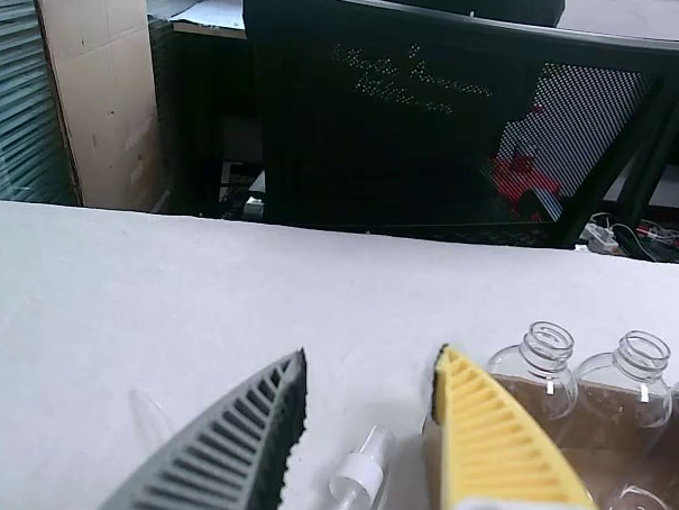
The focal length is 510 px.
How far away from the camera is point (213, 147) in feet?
5.931

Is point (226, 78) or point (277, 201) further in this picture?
point (226, 78)

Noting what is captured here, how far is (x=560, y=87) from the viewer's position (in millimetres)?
534

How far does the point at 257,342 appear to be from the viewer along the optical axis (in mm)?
354

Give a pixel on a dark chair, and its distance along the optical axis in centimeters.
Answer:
(437, 112), 57.8 centimeters

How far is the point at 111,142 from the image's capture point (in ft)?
3.852

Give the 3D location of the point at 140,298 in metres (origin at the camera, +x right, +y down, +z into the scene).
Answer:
(-0.149, 0.032, 0.383)

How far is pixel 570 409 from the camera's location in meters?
0.232

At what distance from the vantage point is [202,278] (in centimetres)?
41.1

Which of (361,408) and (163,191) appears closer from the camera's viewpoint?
(361,408)

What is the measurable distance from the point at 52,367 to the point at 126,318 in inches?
2.29

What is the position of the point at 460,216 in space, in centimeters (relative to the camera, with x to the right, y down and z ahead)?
(16.5, -5.3, 68.6)

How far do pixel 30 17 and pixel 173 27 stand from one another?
0.653m

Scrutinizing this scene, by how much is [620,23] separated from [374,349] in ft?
6.245

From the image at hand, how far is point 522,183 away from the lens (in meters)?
0.642

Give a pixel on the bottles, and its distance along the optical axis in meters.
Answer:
(546,371), 0.218 meters

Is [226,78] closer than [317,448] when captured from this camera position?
No

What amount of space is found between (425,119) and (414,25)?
0.391 feet

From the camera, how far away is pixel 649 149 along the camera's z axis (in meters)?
1.935
